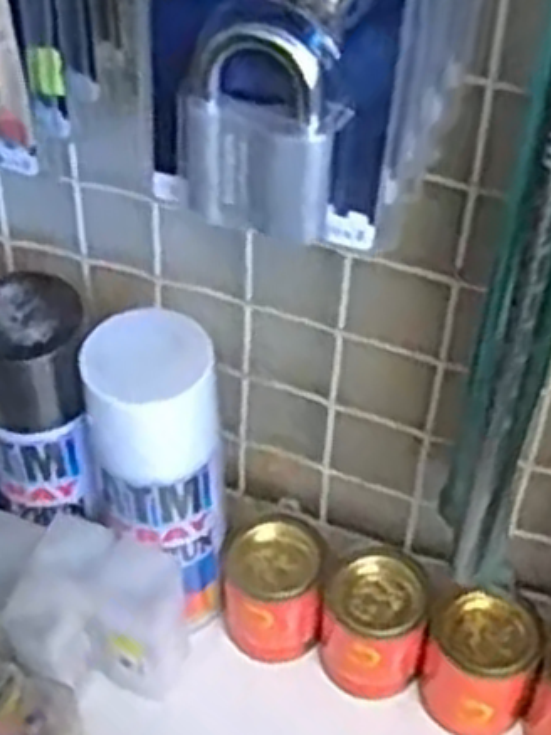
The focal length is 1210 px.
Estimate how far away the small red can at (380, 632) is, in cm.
63.5
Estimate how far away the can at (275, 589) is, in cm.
65.4
